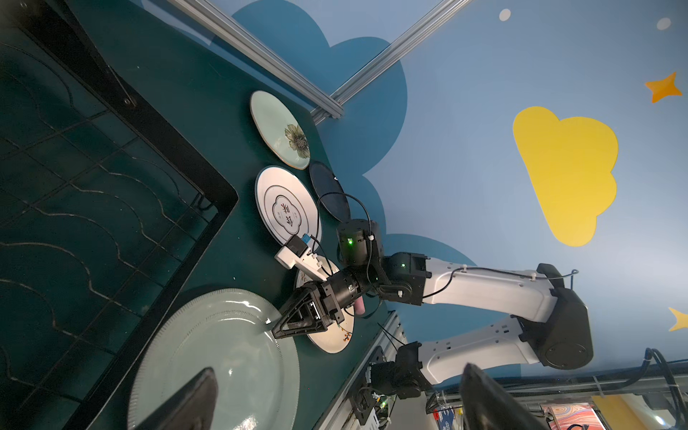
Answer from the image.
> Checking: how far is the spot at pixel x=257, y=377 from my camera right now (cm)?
Roughly 34.3 cm.
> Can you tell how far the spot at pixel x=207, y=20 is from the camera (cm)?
Roughly 42.1 cm.
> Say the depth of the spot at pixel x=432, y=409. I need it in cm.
Roughly 72.4 cm.
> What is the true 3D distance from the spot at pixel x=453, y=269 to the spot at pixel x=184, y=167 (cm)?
Roughly 42.3 cm.
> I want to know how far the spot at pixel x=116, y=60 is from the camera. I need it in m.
Roughly 0.334 m.
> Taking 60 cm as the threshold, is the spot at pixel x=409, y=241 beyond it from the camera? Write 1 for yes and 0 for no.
1
